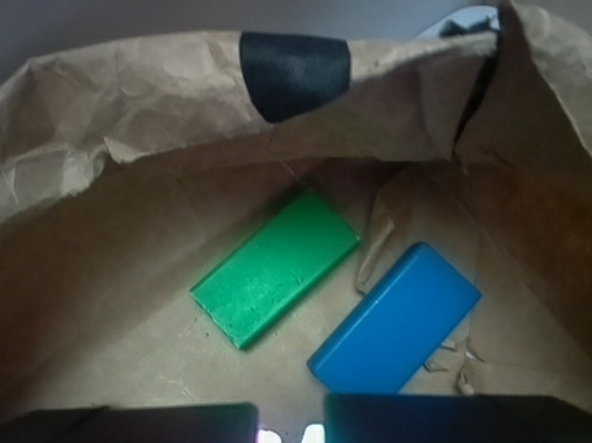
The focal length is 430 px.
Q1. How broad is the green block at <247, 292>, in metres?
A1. about 0.029 metres

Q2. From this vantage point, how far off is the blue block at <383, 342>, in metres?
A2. about 0.148 metres

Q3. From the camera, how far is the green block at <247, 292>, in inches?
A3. about 6.2 inches

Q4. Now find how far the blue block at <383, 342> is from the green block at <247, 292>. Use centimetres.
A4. about 5.1 centimetres

